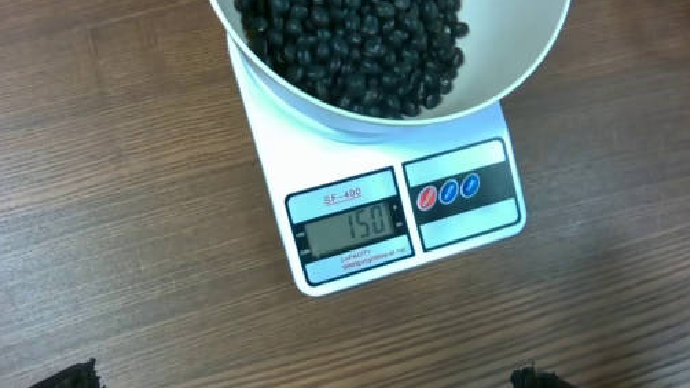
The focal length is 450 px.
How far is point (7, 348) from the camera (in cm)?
25.3
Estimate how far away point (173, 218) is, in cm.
26.9
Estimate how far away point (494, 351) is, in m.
0.29
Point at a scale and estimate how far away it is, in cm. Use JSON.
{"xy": [389, 202], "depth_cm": 26.5}
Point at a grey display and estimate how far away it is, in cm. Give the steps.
Pixel: (349, 230)
Endpoints: (308, 242), (389, 218)
Size in the image = √((389 - 308)² + (242 - 218)²) = 84 px
Real size ≈ 5.1 cm
Depth = focal length × real size / size in the image = 450 × 5.1 / 84 = 27.3 cm
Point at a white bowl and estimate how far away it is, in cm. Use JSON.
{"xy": [514, 14], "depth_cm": 22.3}
